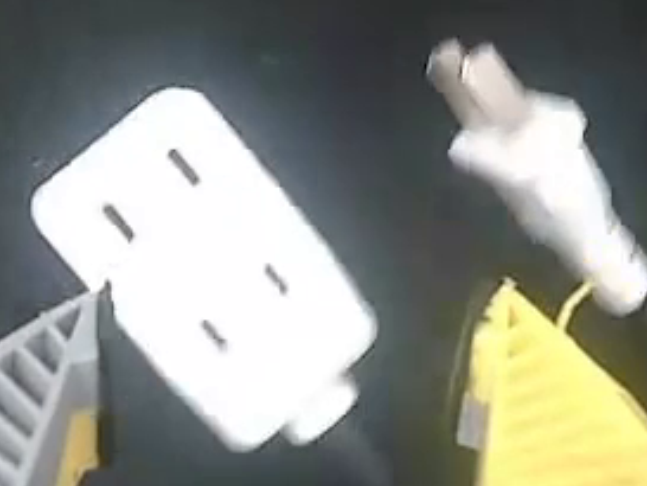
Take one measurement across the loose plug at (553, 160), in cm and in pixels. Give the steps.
True size ≈ 2.0 cm
Opposite edges: (509, 207), (586, 127)
Apparent size = sqrt((586 - 509)^2 + (207 - 127)^2) = 111 px
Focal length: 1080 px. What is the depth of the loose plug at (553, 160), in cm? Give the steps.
Depth = focal length * true size / apparent size = 1080 * 2.0 / 111 = 19.5 cm
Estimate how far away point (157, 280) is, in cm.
17.8
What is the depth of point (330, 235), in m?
0.185
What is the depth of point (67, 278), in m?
0.176
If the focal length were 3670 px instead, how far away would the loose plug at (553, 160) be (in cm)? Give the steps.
Depth = focal length * true size / apparent size = 3670 * 2.0 / 111 = 66.1 cm
